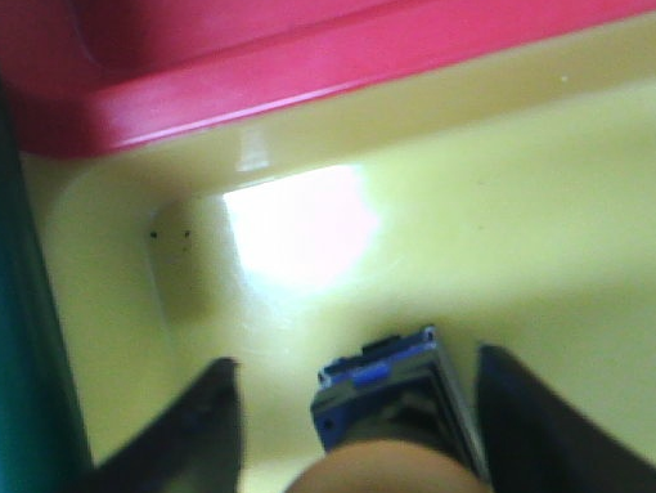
viewer distance to the point at (54, 225): 5.5 inches
the point at (404, 438) z-depth: 4.8 inches
camera range to the point at (633, 156): 6.2 inches
the point at (238, 425) observed depth: 4.4 inches
farther item, the point at (72, 186) vs the point at (482, 205): the point at (482, 205)
depth at the point at (12, 246): 4.8 inches
